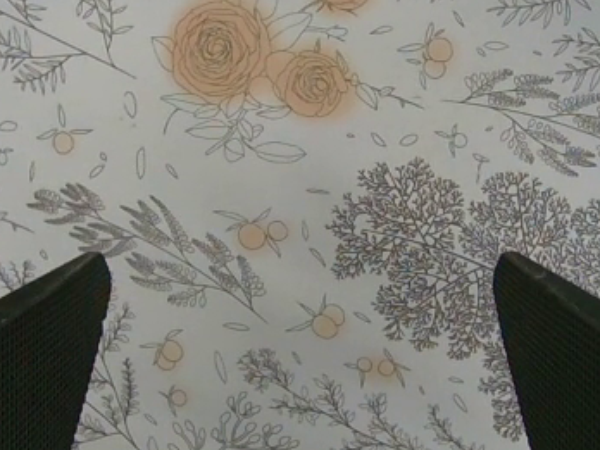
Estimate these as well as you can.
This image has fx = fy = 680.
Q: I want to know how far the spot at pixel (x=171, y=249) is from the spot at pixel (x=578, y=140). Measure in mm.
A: about 170 mm
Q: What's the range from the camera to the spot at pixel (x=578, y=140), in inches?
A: about 10.3 in
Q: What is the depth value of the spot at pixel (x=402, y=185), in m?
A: about 0.272 m
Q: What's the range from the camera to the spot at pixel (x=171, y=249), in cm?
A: about 28.5 cm
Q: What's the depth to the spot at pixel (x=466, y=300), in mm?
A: about 275 mm
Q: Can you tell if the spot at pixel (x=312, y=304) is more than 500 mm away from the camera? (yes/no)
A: no
